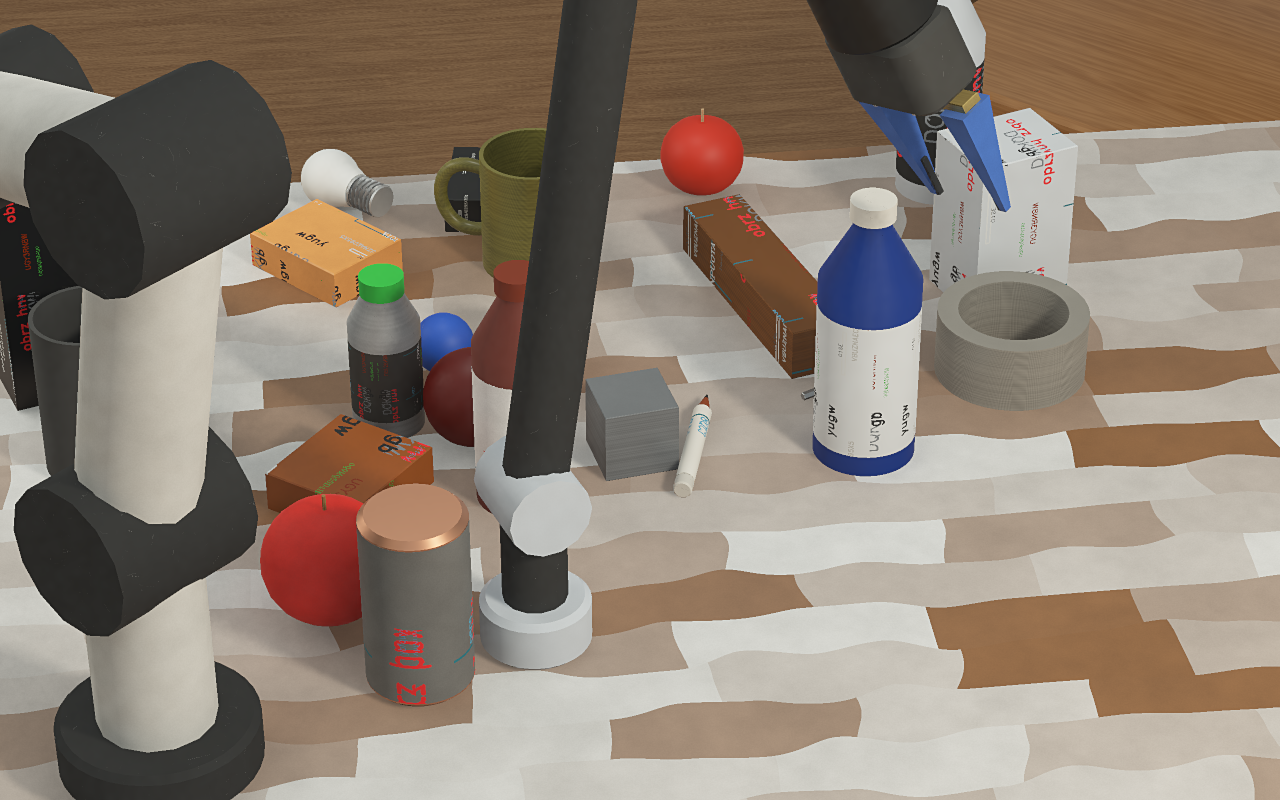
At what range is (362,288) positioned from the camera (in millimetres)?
2099

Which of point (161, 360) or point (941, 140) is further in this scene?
point (941, 140)

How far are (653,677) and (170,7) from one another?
2.480 metres

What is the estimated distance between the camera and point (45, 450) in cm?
211.0

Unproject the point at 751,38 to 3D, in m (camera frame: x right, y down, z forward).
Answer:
(0.145, -0.469, 4.154)

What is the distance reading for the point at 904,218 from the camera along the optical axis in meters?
2.393

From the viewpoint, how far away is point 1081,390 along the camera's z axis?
2197 mm

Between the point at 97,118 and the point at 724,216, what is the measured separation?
2.659 feet

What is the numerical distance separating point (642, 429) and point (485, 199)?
282mm

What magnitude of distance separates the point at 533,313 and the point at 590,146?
0.372ft

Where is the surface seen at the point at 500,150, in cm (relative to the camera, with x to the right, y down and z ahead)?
(-10.1, -18.1, 232.2)

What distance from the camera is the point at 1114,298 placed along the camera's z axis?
229.7 centimetres

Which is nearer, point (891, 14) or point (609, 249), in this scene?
point (891, 14)

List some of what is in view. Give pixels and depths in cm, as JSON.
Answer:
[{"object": "block", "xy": [632, 424], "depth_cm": 208.9}, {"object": "marker", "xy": [692, 449], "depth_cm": 211.6}]

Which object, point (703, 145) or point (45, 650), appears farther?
point (703, 145)

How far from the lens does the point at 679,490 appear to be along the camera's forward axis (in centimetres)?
208.9

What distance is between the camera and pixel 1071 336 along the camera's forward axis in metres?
2.165

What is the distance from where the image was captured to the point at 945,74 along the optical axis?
72.69 inches
